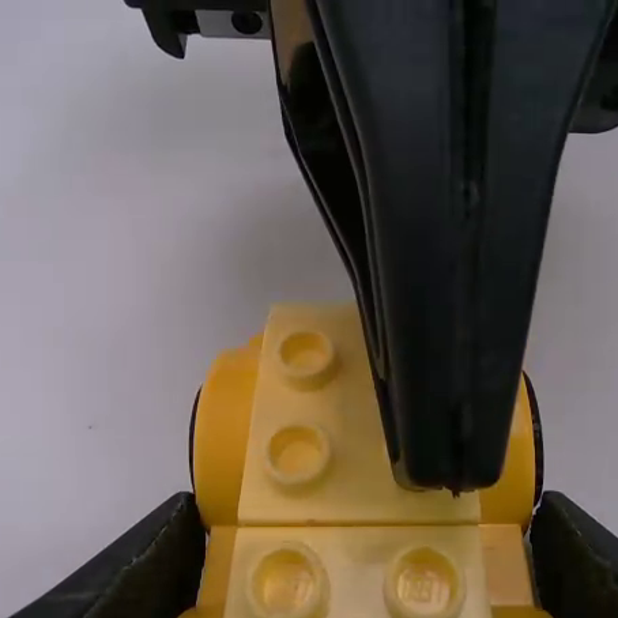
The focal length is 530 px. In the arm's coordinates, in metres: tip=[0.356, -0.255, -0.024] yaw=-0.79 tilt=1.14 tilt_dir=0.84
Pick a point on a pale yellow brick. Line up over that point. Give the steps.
Pale yellow brick: at (327, 464)
Spot straight below the gripper: (361, 524)
Error right in the picture ≈ -0.001 m
Error up in the picture ≈ -0.002 m
Picture right, in the arm's axes = (cos(yaw), sin(yaw)) = (cos(-0.79), sin(-0.79)) = (0.704, -0.710)
Picture up, in the arm's axes = (-sin(yaw), cos(yaw)) = (0.710, 0.704)
Move = error right * picture right + error up * picture up = -0.001 * (0.704, -0.710) + (-0.002) * (0.710, 0.704) = (-0.002, -0.001) m
Target = tip + move = (0.356, -0.255) + (-0.002, -0.001) = (0.354, -0.256) m
Length of the move = sqrt((-0.002)^2 + (-0.001)^2) = 0.002 m
Lined up to begin with (within 0.02 m)? 0.002 < 0.02, so yes
